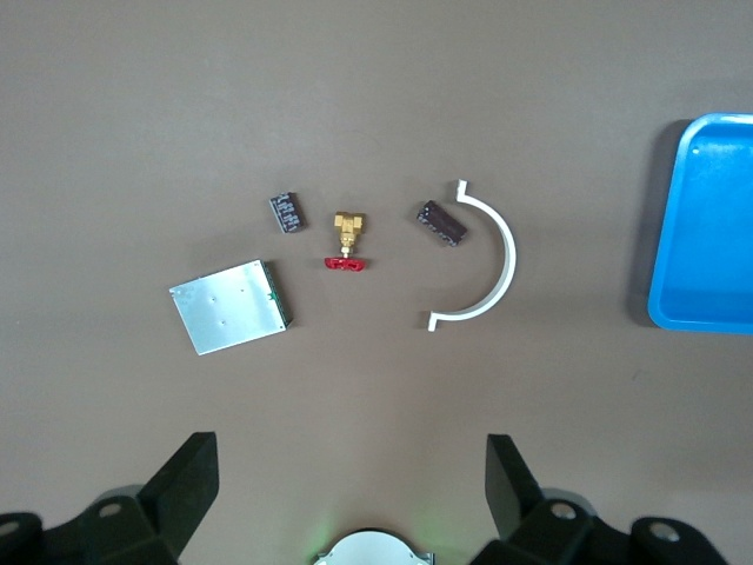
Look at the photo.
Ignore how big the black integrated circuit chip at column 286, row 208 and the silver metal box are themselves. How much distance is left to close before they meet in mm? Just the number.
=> 47
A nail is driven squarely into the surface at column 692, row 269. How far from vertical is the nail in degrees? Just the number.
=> 1
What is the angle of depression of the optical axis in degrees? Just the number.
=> 76
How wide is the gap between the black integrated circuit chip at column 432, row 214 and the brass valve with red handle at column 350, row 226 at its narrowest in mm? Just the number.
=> 68
